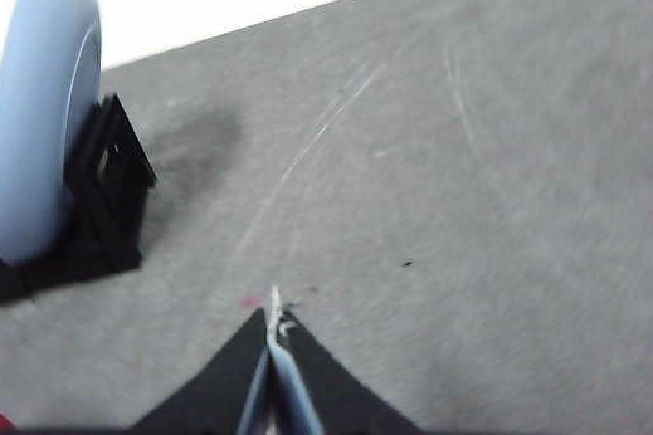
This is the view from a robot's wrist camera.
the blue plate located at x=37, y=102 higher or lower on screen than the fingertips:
higher
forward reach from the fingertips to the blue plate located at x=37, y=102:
0.183 m
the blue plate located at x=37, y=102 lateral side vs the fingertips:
left
